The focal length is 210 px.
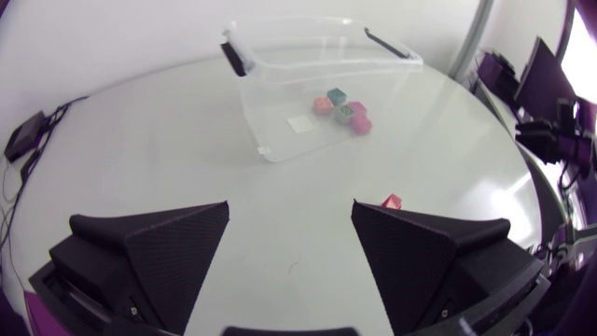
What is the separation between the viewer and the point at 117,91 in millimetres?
431

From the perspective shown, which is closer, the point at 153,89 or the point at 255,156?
the point at 255,156

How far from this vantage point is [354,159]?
0.359 metres

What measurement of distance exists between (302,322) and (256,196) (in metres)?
0.184

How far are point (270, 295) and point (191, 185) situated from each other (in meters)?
0.191

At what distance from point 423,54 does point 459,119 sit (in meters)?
0.591

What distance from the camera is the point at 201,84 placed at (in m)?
0.458

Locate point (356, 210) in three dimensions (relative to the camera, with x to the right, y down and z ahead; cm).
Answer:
(3.3, 2.9, 9.8)

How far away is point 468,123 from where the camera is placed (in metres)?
0.512

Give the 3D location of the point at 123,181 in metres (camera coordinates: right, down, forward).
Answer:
(-0.280, 0.049, 0.274)

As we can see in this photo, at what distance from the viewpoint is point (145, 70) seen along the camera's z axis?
47.7 centimetres

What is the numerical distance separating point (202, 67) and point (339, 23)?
37.1 cm

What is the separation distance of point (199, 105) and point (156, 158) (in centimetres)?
15.1

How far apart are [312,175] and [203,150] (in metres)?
0.183

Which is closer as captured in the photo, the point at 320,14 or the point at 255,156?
the point at 255,156

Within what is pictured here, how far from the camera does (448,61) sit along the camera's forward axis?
39.84 inches

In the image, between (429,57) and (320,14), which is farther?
(429,57)

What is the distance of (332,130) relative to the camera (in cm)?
33.7

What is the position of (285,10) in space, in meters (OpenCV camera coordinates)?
(-0.011, -0.419, 0.527)

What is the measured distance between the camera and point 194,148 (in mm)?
335

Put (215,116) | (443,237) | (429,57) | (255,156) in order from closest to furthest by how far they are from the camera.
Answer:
(443,237), (255,156), (215,116), (429,57)

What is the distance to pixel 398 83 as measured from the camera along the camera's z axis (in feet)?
0.982

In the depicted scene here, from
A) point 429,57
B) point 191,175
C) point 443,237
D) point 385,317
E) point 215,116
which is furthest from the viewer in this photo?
point 429,57
